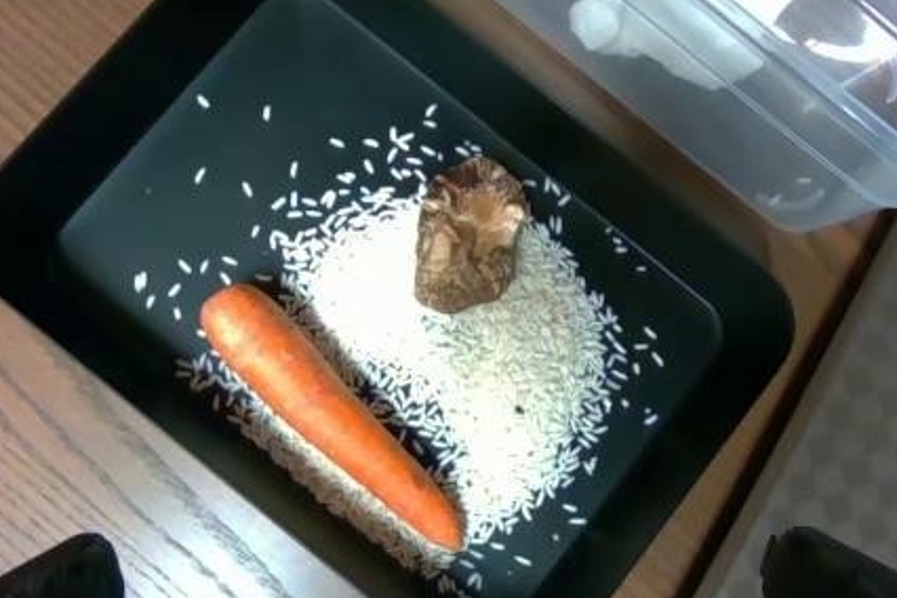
To centre the carrot located at (260, 342) in view, should the wrist camera pan left or right?
Answer:
Left
From the viewpoint of someone looking out from the camera, is the carrot located at (260, 342) on their left or right?
Answer:
Left
